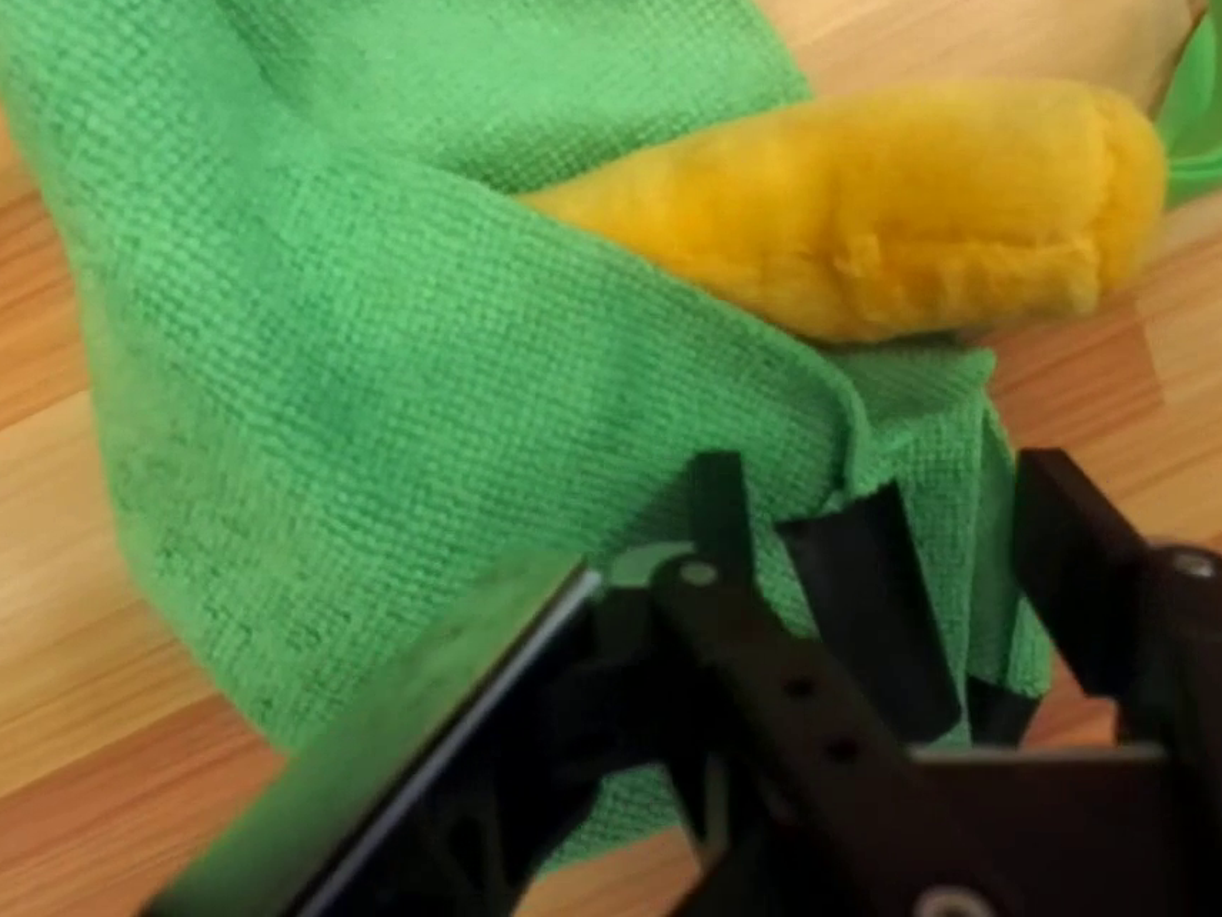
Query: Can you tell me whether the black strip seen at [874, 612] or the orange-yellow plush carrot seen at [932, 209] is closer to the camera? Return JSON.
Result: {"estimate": "orange-yellow plush carrot"}
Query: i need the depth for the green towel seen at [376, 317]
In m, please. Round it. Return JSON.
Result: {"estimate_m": 0.16}
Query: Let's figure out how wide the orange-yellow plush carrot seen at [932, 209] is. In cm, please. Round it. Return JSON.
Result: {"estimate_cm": 4}
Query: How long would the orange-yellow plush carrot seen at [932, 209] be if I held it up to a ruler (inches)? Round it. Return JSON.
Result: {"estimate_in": 3}
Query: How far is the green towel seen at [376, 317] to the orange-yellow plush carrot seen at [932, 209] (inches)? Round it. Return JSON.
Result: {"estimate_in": 3}
